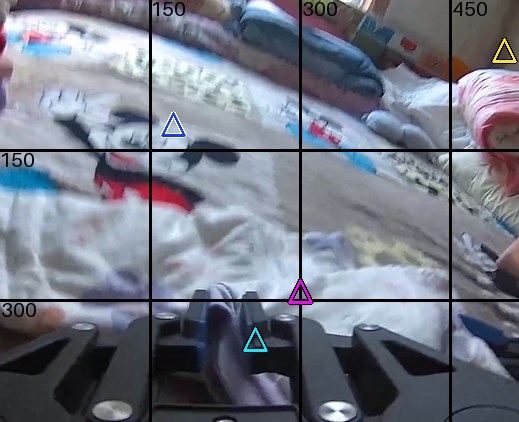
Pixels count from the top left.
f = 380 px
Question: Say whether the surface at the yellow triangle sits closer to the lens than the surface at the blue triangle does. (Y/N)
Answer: N

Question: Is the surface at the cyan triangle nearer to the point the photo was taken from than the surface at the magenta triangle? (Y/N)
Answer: Y

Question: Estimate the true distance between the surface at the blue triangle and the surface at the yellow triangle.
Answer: Somewhere around 198 cm.

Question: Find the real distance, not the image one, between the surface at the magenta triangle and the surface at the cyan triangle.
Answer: 11 cm or so.

